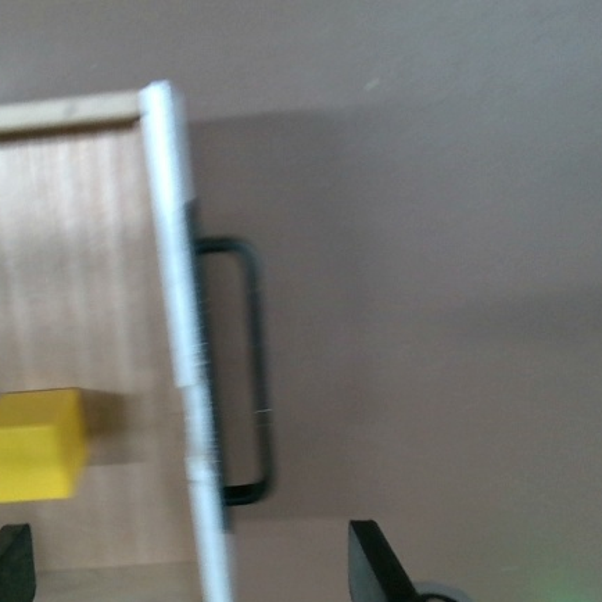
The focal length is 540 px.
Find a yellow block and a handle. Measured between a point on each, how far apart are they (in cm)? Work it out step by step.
Yellow block: at (27, 437), depth ≈ 28.7 cm
Handle: at (237, 495), depth ≈ 33.6 cm
Difference across the image ≈ 12.3 cm
Depth difference = 33.6 - 28.7 = 4.9 cm
Straight-line distance = sqrt(difference across the image^2 + depth difference^2) = sqrt(12.3^2 + 4.9^2) = 13.2 cm
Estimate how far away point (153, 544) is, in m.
0.377
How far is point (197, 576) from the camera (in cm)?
36.7
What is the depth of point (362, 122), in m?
0.375
